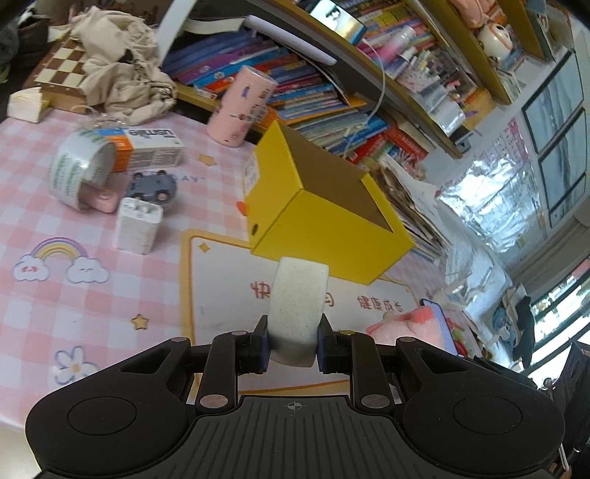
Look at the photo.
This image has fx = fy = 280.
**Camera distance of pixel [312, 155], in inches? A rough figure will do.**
Maybe 20in.

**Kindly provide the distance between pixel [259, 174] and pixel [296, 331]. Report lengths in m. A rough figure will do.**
Around 0.33m, point to point.

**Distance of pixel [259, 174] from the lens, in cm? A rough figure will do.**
41cm.

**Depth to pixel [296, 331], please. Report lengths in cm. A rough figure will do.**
13cm, roughly.

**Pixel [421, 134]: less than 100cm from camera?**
yes

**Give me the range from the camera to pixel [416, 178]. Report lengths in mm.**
874mm.

